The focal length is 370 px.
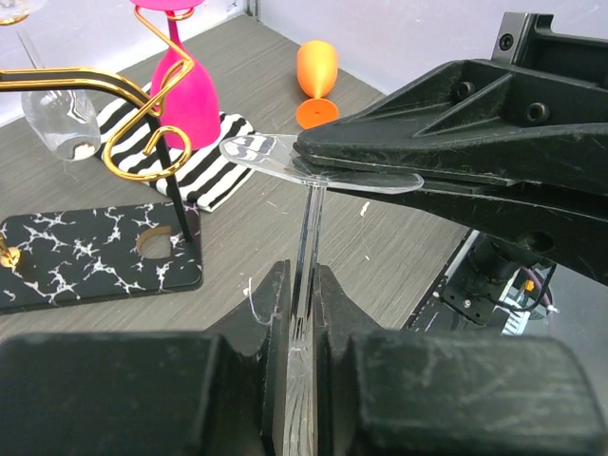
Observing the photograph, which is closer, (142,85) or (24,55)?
(24,55)

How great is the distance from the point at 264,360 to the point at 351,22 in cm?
86.4

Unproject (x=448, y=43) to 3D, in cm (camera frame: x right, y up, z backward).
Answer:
(27.1, 34.9, -69.0)

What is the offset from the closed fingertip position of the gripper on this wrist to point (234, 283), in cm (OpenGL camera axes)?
(-9.3, -5.7, -36.0)

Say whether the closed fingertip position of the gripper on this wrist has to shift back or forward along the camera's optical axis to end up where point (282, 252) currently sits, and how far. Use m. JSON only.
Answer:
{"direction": "forward", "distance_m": 0.395}

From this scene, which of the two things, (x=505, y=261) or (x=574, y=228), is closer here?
(x=574, y=228)

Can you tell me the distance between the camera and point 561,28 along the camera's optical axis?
0.572 m

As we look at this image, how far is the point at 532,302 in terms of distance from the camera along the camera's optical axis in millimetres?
542

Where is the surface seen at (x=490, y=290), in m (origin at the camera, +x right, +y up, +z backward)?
(0.270, -0.088, -0.536)

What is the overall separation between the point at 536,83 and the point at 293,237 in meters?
0.451

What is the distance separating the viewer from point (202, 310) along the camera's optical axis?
484mm

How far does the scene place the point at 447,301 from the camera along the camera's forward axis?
0.521 metres

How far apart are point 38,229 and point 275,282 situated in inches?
20.46

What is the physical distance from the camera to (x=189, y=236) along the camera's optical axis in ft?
1.649

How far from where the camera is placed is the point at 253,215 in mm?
574

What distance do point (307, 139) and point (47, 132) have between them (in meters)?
0.433

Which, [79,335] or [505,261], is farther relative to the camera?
[505,261]

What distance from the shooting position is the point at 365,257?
55.4 cm

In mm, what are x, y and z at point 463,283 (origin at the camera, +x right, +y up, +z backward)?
(231, -78, -538)

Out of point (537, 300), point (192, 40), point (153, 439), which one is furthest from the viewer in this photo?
point (192, 40)

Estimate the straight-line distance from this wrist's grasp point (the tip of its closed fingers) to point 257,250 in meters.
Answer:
0.398

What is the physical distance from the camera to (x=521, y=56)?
138 mm

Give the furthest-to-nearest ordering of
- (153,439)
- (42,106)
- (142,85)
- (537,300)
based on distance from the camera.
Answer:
(142,85) > (537,300) > (42,106) > (153,439)

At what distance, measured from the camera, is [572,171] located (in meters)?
0.100

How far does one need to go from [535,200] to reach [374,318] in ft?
1.365

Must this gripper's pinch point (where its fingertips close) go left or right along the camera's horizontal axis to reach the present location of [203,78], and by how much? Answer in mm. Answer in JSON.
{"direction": "left", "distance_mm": 114}

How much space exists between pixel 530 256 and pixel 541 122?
0.386 metres
